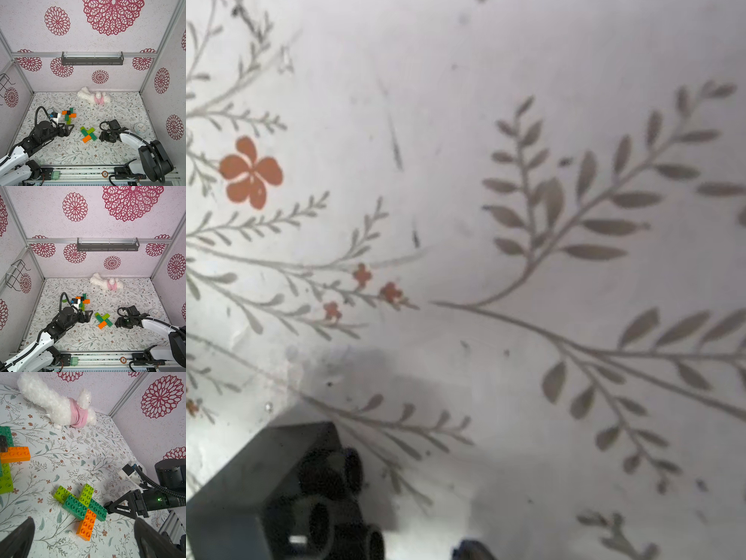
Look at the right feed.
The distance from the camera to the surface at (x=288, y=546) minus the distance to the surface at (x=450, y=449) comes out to -3 cm.
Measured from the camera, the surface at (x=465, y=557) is 9 cm away.
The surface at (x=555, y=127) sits 9 cm from the camera.
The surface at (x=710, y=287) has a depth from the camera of 9 cm.
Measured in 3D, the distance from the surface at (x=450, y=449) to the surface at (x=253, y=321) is 5 cm.
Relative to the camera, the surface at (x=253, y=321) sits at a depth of 11 cm.
